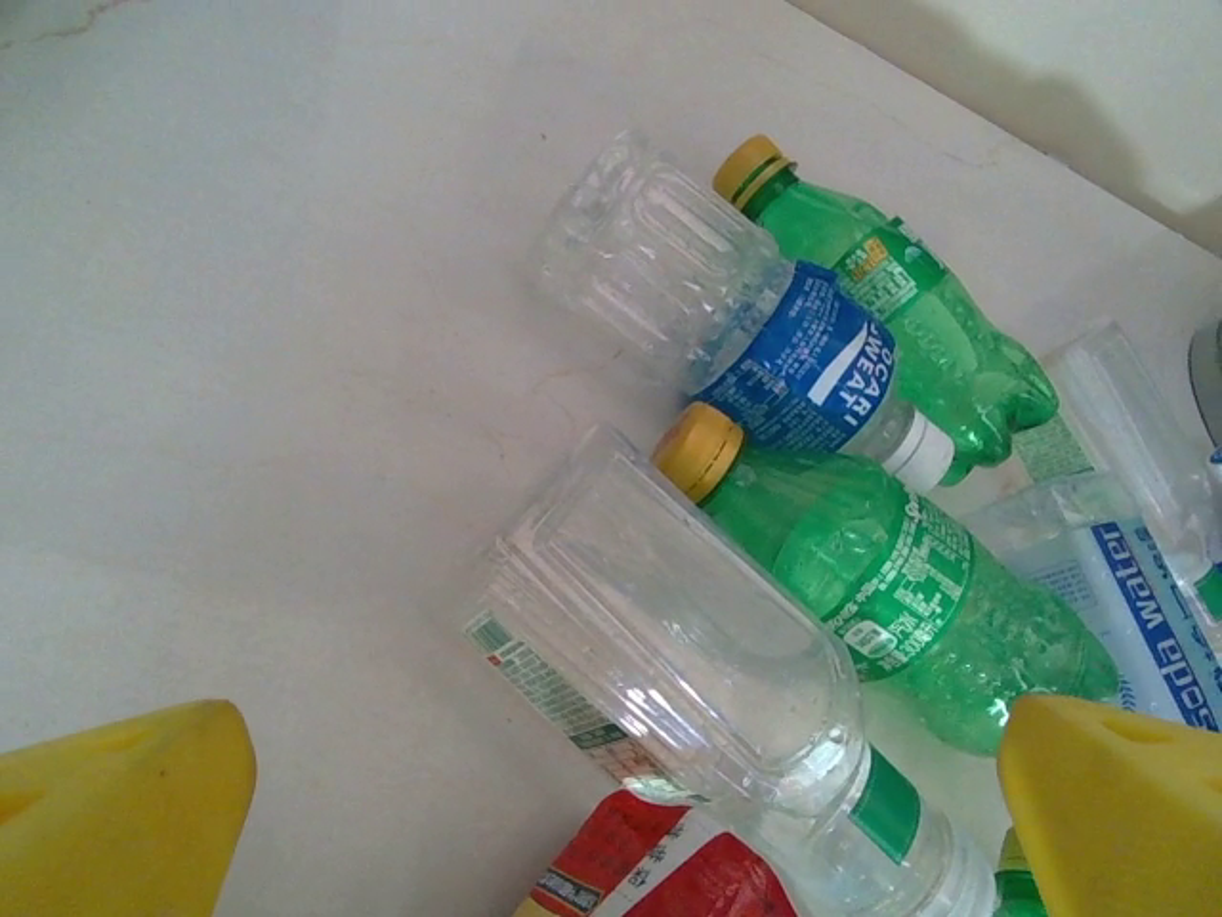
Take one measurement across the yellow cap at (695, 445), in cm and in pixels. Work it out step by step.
Real size ≈ 2.1 cm
Opposite edges: (673, 427), (727, 472)
Size in pixels = √((727 − 673)² + (472 − 427)²) = 70 px
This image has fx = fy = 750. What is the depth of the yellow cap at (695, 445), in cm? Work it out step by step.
Depth = focal length × real size / size in pixels = 750 × 2.1 / 70 = 22.5 cm
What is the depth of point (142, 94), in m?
0.236
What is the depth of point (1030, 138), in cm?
57.2
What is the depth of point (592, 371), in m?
0.268
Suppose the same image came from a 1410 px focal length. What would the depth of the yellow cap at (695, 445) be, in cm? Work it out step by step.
Depth = focal length × real size / size in pixels = 1410 × 2.1 / 70 = 42.3 cm
